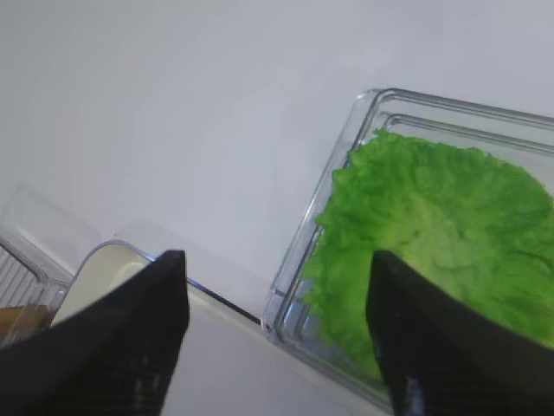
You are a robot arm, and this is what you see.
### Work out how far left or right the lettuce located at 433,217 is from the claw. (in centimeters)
right 7.8

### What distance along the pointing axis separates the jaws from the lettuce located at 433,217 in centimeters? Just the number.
8.9

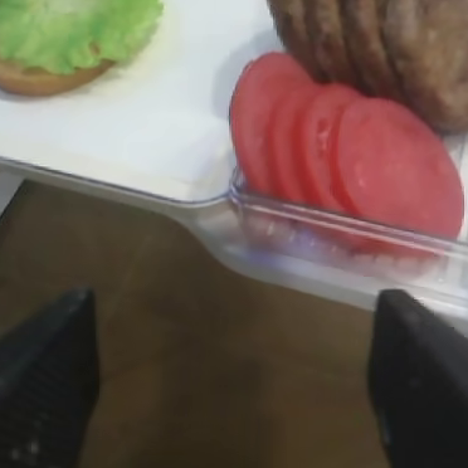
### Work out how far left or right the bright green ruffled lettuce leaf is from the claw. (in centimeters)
left 10.7

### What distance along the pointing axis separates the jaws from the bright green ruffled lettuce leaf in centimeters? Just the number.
31.2

